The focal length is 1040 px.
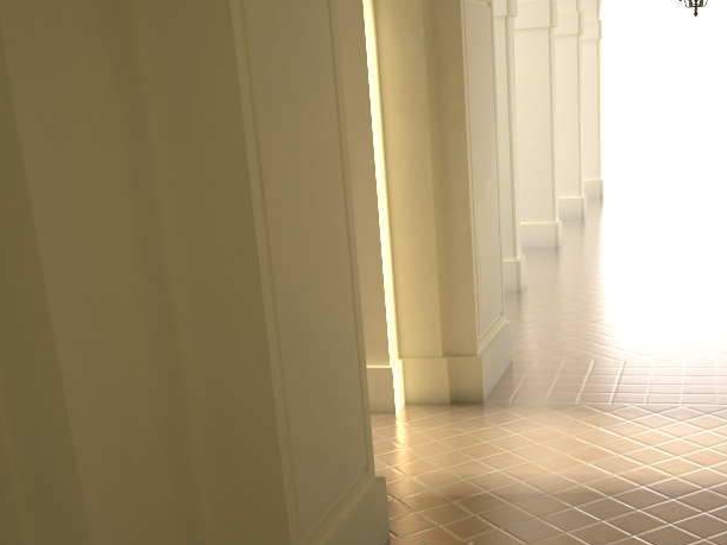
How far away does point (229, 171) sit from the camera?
4.88 m

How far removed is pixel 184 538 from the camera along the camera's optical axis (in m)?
5.04

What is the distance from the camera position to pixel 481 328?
9.57 m

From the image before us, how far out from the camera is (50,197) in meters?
4.18

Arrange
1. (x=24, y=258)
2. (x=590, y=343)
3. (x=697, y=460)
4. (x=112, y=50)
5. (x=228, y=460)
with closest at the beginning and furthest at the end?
(x=24, y=258) < (x=112, y=50) < (x=228, y=460) < (x=697, y=460) < (x=590, y=343)

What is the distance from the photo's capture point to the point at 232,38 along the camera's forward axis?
476 centimetres

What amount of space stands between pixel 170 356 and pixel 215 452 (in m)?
0.56

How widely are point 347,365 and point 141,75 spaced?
2.02 m

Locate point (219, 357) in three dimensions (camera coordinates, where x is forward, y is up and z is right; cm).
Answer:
(507, -42, -70)

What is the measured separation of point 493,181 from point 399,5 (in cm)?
200

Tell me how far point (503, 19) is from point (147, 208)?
992 cm

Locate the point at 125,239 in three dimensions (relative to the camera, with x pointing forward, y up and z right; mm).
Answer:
(4677, 136, -1038)

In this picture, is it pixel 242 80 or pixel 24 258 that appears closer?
pixel 24 258

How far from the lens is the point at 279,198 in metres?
5.17

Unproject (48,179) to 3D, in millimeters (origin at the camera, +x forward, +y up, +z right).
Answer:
(4169, 344, -1210)

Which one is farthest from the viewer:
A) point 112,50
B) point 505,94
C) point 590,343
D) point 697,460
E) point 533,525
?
point 505,94

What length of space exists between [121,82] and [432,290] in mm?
4961

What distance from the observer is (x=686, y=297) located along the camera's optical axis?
13221mm

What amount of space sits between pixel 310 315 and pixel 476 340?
4092 millimetres

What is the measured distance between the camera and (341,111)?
6.06 m

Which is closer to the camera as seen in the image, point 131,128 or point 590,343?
point 131,128

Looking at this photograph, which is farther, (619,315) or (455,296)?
(619,315)

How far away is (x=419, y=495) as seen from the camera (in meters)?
7.25
